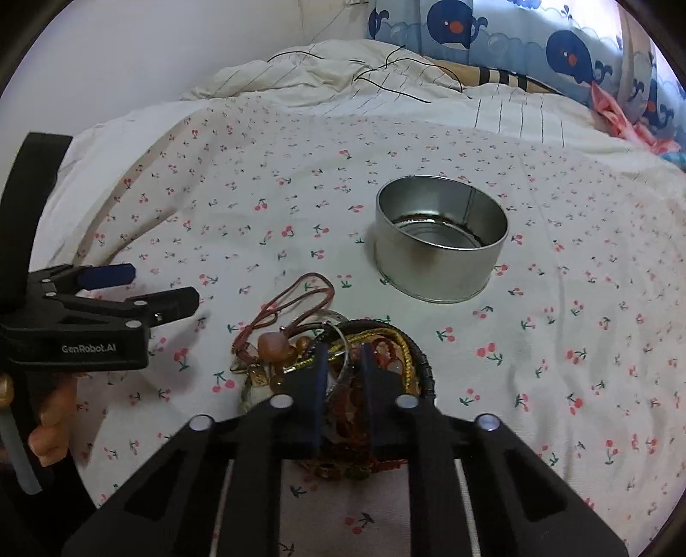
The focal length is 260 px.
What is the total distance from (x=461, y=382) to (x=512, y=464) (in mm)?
95

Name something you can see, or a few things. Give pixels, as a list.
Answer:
- round silver tin (442, 240)

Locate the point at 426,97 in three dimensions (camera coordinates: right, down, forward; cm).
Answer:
(22.3, -51.6, 55.4)

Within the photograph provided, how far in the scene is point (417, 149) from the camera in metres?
0.339

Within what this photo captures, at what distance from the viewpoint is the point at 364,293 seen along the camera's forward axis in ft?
0.616

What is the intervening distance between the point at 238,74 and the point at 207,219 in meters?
0.556

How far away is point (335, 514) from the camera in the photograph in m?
0.088

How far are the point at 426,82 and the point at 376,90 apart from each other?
0.676 feet

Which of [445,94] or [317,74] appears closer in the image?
[445,94]

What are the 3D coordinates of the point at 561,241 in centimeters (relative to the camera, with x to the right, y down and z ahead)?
(21.3, -4.5, 19.0)

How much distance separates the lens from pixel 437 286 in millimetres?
164

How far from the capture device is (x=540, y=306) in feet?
0.504

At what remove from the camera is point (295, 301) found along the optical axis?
0.610 ft

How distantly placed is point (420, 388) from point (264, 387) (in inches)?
3.41

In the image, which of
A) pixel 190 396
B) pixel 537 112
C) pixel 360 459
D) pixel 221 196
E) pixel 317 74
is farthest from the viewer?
pixel 317 74

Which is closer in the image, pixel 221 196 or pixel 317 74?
pixel 221 196

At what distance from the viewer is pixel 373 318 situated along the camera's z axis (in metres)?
0.174

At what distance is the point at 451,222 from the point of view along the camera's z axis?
21.8 cm
